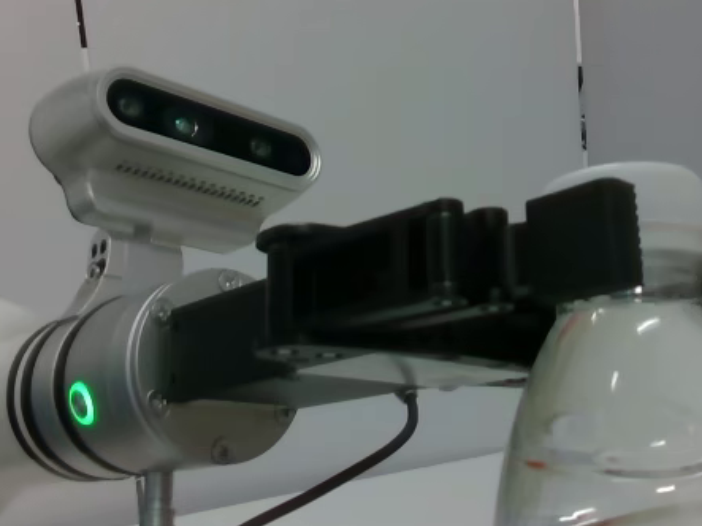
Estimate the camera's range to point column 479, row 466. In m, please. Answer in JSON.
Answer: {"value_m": 0.814}
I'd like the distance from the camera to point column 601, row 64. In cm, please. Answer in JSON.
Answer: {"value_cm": 78.9}
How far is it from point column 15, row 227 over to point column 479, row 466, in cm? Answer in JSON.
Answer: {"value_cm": 41.5}
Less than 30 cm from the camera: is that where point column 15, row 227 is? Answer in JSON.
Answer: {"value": false}
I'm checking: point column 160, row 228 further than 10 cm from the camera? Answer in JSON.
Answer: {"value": true}
